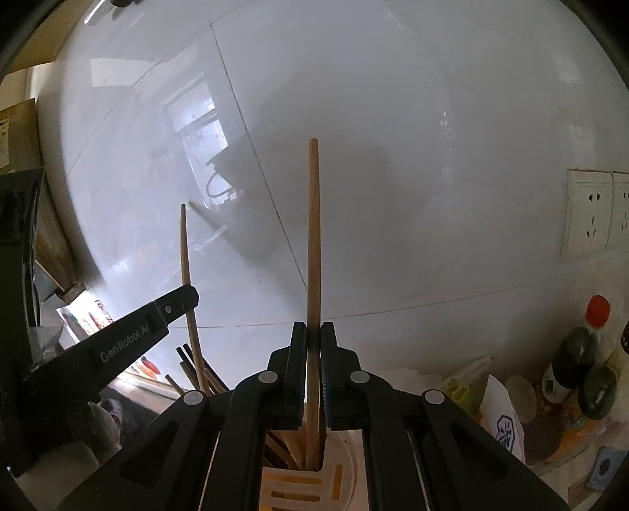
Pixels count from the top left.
Input: How far does the camera sit from point (337,107)? Reply in plain English.
Output: The camera's distance to point (337,107) comes out to 147 mm.
Input: Depth to point (436,197), please. Reply in plain English.
Output: From the lens, point (436,197) is about 162 mm away.
Input: What's the as-the-crow-flies distance from point (436,197) to point (337,107)? Reply in plain English.
Output: Measured point to point, point (436,197) and point (337,107) are 100 mm apart.
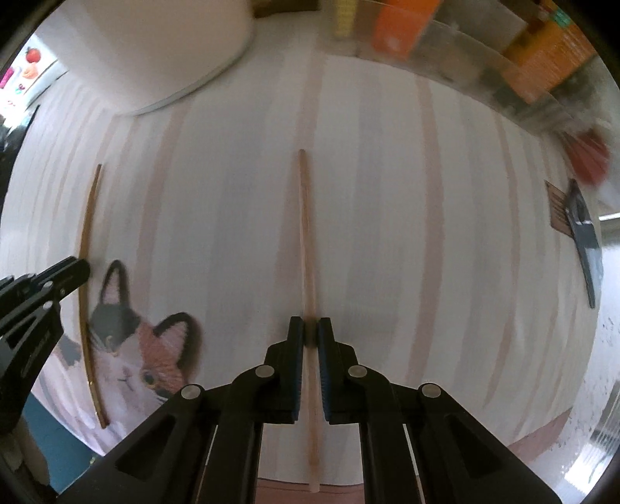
Input: How far does the camera sit from point (165,325)? Reply in plain English.
Output: The camera's distance to point (165,325) comes out to 131 mm.
Input: Depth to point (247,118), please. Reply in plain English.
Output: From the lens, point (247,118) is about 139 mm away.
Input: What's the as-the-crow-flies distance from point (467,183) to point (165,325)? Reply in plain English.
Output: Measured point to point, point (467,183) and point (165,325) are 233 mm apart.
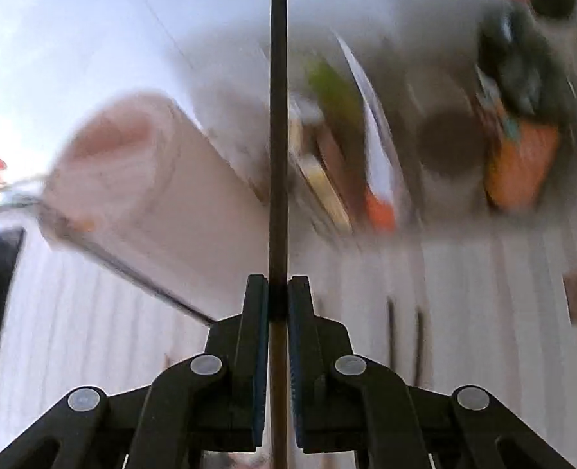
Input: How far does the camera sit from point (46,347)? Reply in plain English.
Output: The camera's distance to point (46,347) comes out to 537 mm.
Input: Depth to point (242,42), please. Reply in plain English.
Output: From the lens, point (242,42) is about 387 mm away.
Input: What's the as-the-crow-flies distance from point (340,375) to point (100,150)? Reply in plain English.
Output: Measured point to point, point (340,375) and point (100,150) are 324 mm apart.
